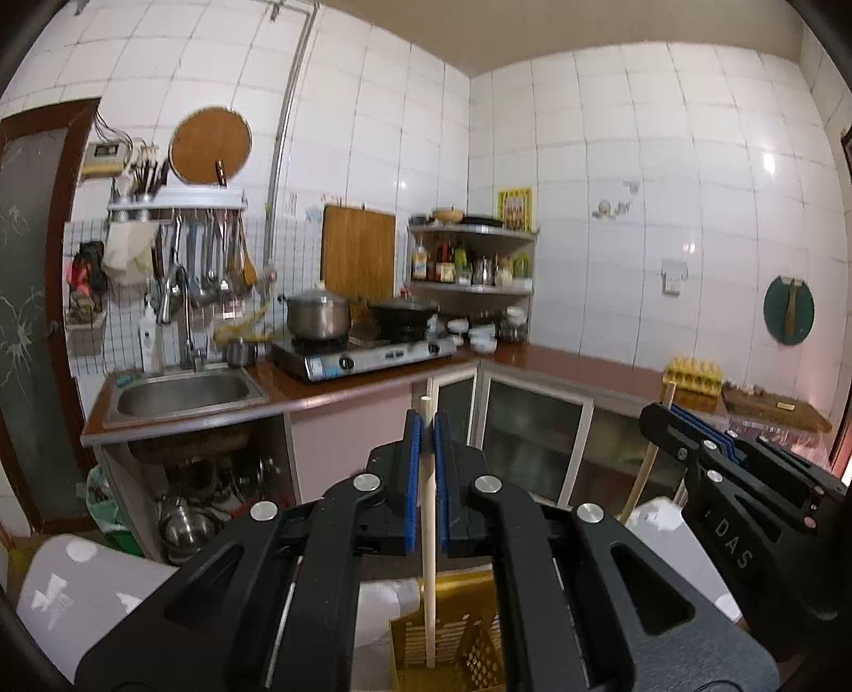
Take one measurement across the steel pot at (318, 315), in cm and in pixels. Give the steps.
Physical size ≈ 18.3 cm
Edges: (314, 289), (321, 340)
Size in the image = √((321 − 314)² + (340 − 289)²) = 51 px
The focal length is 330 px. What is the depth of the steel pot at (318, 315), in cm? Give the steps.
Depth = focal length × physical size ÷ size in the image = 330 × 18.3 ÷ 51 = 118.4 cm
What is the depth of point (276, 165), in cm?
119.2
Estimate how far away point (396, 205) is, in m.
1.730
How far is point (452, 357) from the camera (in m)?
1.477
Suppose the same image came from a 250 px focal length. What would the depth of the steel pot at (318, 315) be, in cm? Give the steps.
Depth = focal length × physical size ÷ size in the image = 250 × 18.3 ÷ 51 = 89.7 cm
